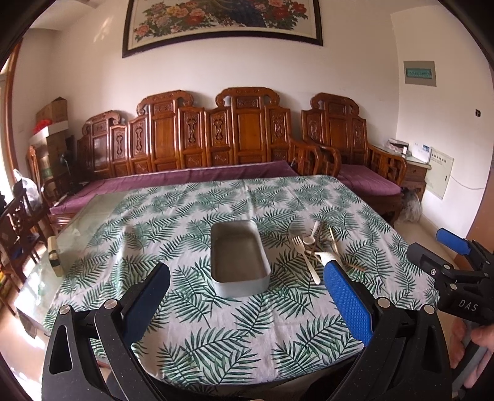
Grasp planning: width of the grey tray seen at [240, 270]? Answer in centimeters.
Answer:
Around 13.7 cm.
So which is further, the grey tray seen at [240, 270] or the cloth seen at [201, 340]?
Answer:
The grey tray.
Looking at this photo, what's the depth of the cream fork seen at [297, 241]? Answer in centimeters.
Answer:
Around 50.8 cm.
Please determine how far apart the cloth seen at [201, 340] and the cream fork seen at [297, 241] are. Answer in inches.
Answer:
Around 13.9 in.
